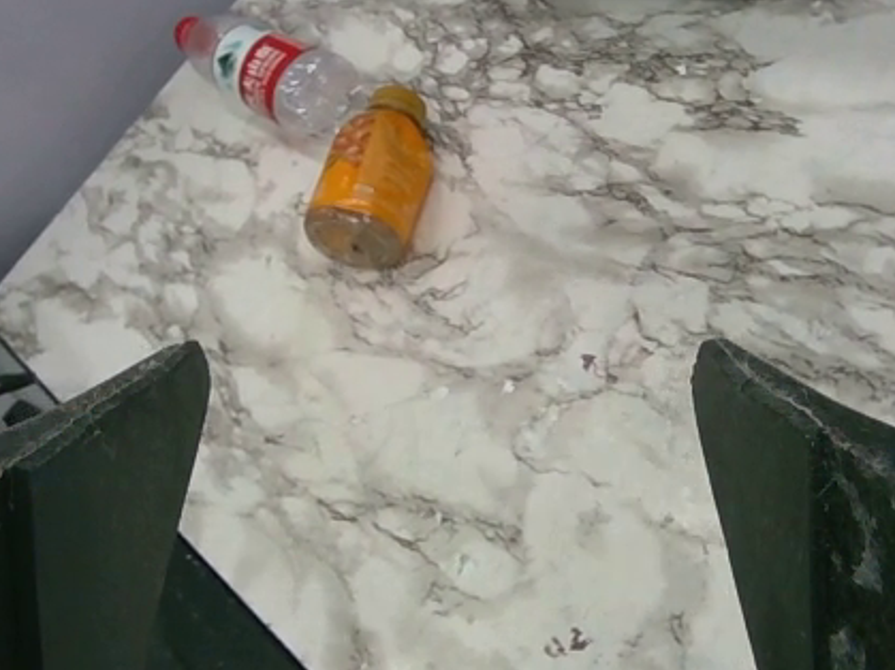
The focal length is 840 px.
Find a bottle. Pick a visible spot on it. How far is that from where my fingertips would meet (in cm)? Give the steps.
Where the fingertips would meet: pixel (445, 363), depth ~ 14.9 cm
Bottle: pixel (370, 195), depth ~ 49.4 cm
Ahead = object depth - fingertip depth = 49.4 - 14.9 = 34.5 cm
Right of the fingertips ~ -5.8 cm
Down from the fingertips ~ -5.4 cm
Distance = sqrt(ahead**2 + right**2 + down**2) = sqrt(34.5**2 + (-5.8)**2 + (-5.4)**2) = 35.4 cm
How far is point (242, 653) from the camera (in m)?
0.441
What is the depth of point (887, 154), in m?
0.428
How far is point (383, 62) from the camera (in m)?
0.642
